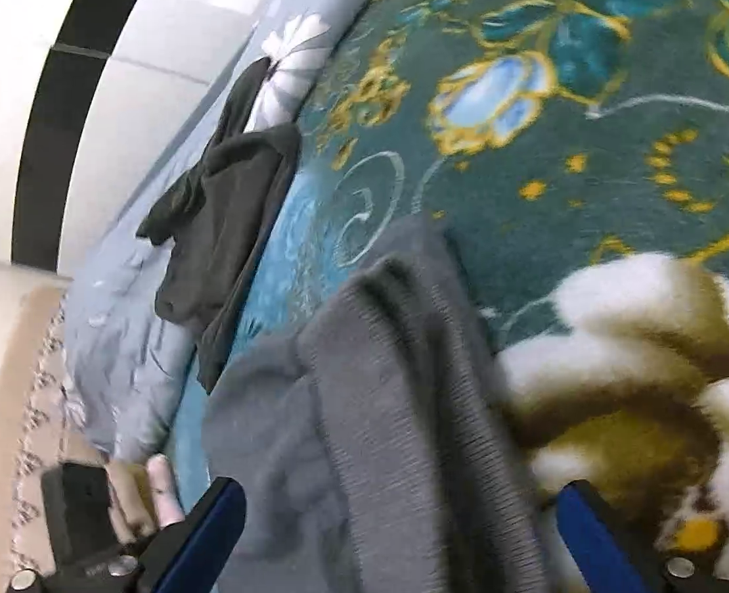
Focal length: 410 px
[request] If I drew a straight line from the spot at (415, 283) to the spot at (655, 246), how long would it be in centimetres? Format: JSON
[reply] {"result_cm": 8.2}
[request] Who is nearer to the camera, the spot at (377, 31) or the spot at (148, 162)? Format: JSON
[reply] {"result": "spot at (377, 31)"}
[request] Depth reading at the spot at (210, 310) in centimetres? Format: JSON
[reply] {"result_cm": 48.3}
[request] Please tell me whether the spot at (655, 246) or the spot at (415, 283) is farther from the camera. Format: JSON
[reply] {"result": "spot at (415, 283)"}
[request] the spot at (509, 506) or the spot at (397, 152) nearer to camera
Format: JSON
[reply] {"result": "spot at (509, 506)"}
[request] Say how far the spot at (210, 310) is from the spot at (397, 152). Answer in centimetres. Format: JSON
[reply] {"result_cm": 34.0}
